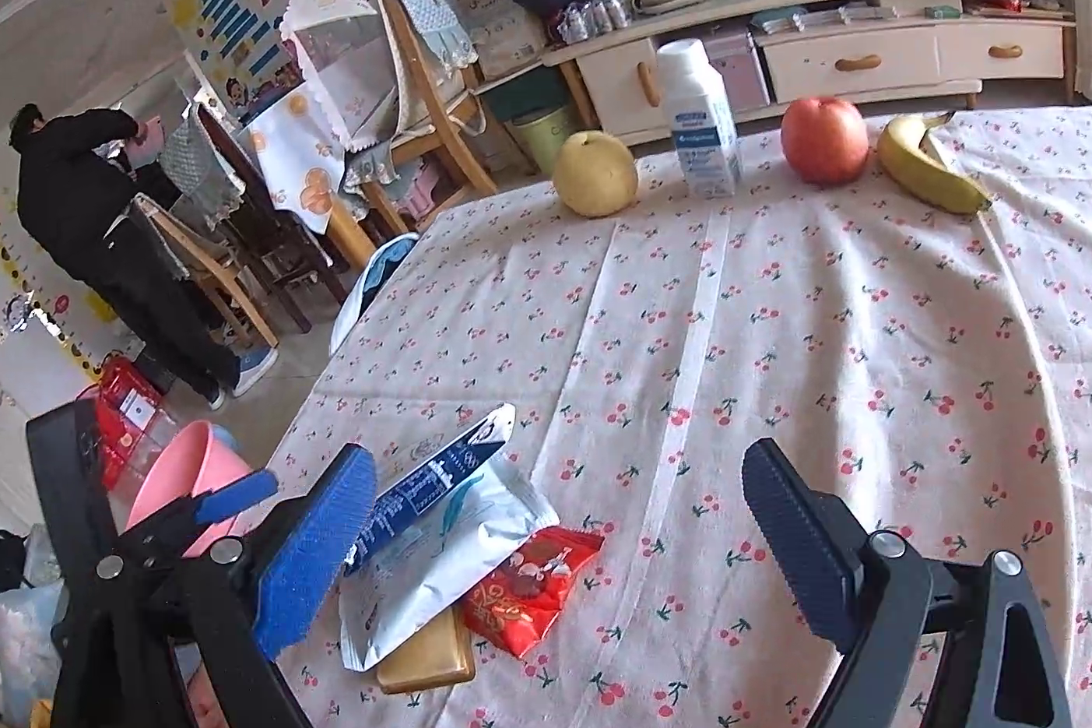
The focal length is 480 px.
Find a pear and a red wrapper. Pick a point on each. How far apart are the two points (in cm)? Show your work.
Pear: pixel (596, 173), depth ≈ 41.3 cm
Red wrapper: pixel (528, 588), depth ≈ 19.8 cm
Difference in the image plane ≈ 25.8 cm
Depth difference = 41.3 − 19.8 = 21.5 cm
Straight-line distance = √(difference in the image plane² + depth difference²) = √(25.8² + 21.5²) = 33.6 cm
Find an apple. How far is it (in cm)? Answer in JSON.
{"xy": [826, 138], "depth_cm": 31.6}
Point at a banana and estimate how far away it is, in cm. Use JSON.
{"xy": [927, 174], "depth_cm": 26.7}
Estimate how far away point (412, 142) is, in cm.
140.6
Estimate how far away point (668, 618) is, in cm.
18.1
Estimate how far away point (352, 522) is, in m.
0.096
